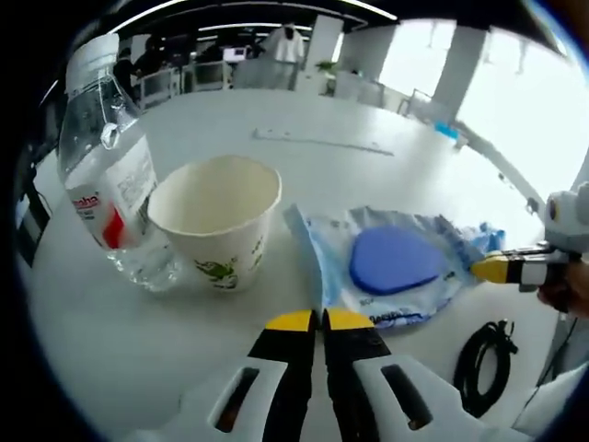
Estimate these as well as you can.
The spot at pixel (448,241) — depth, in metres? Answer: Depth: 0.195 metres.
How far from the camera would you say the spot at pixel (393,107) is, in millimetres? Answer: I'd estimate 2989 millimetres.
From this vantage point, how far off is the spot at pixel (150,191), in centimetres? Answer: Maybe 7.9 centimetres.
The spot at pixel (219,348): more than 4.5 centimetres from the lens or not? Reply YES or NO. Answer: YES
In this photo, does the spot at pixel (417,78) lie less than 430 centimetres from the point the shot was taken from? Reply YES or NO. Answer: YES
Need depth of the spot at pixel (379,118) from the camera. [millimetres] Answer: 643 millimetres.
